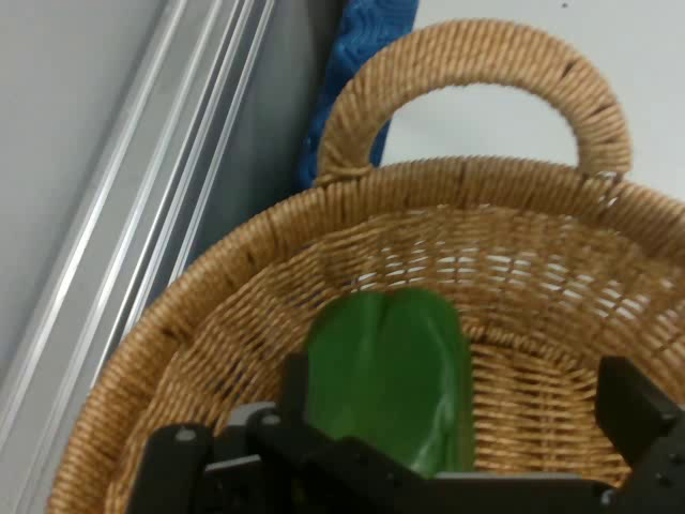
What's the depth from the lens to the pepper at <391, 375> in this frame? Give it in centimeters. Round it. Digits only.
22

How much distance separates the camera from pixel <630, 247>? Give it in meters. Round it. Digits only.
0.23

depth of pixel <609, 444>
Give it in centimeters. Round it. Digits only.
26

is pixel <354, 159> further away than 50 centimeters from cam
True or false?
False.

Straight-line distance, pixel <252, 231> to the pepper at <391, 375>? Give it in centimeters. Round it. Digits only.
7

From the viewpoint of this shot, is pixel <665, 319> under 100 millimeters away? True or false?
False.

